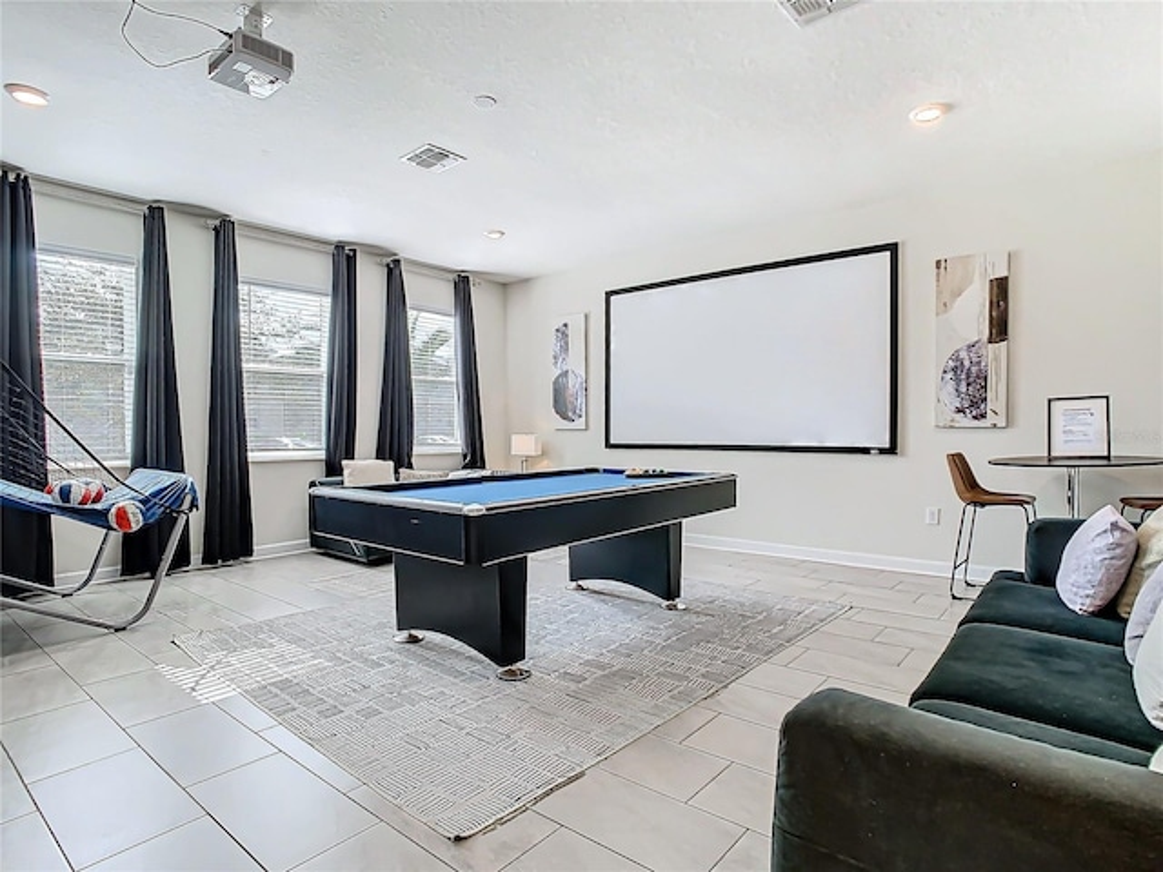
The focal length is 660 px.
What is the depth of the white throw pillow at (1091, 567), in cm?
217.3
